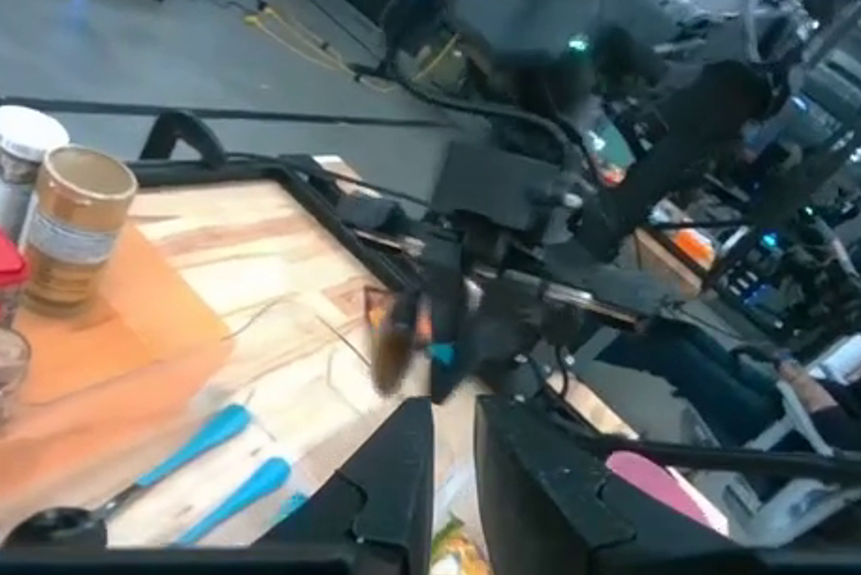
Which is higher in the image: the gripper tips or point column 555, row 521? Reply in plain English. In the image, the gripper tips appear higher than point column 555, row 521.
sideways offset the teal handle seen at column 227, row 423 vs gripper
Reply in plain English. For the fingers to line up with the teal handle seen at column 227, row 423, the hand should shift 0.147 m left.
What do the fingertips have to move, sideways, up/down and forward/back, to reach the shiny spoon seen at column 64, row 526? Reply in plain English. Expressed in the hand's own frame, the displacement to the shiny spoon seen at column 64, row 526 is 0.193 m left, 0.161 m down and 0.169 m forward.
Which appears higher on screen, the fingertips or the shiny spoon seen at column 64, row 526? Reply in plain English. The fingertips are higher in the picture.
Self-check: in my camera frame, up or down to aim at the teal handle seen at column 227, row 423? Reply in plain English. To aim directly at the teal handle seen at column 227, row 423, the end effector must shift, in its own camera frame, down.
